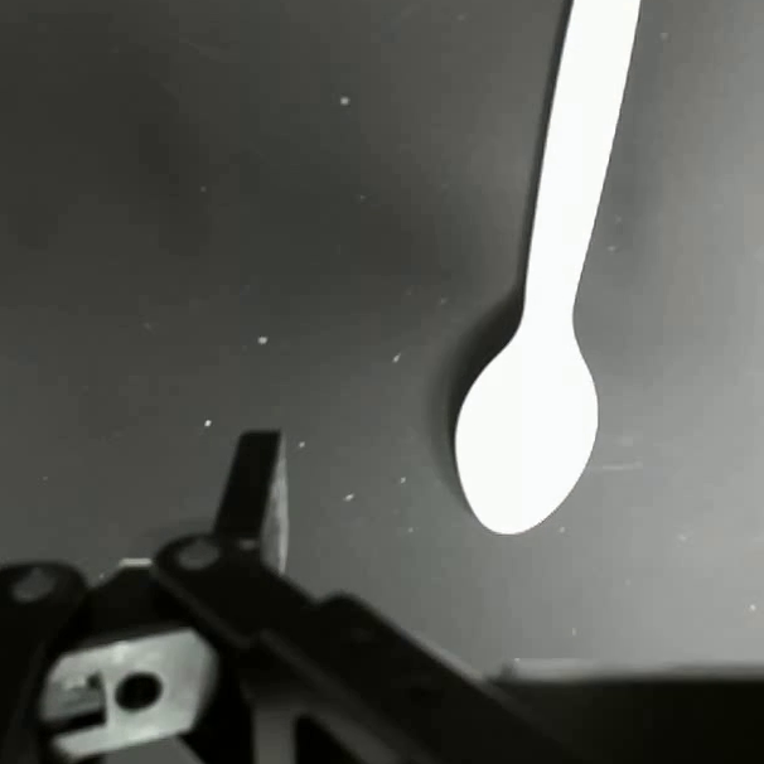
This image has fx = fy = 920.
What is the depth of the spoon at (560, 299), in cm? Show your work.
Real size ≈ 12.3 cm
Endpoints: (498, 533), (640, 0)
Size in the image = √((640 - 498)² + (533 - 0)²) = 552 px
Distance from the camera = focal length · real size / size in the image = 920 · 12.3 / 552 = 20.5 cm
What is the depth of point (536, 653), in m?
0.242
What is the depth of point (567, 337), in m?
0.206
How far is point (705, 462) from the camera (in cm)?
21.9
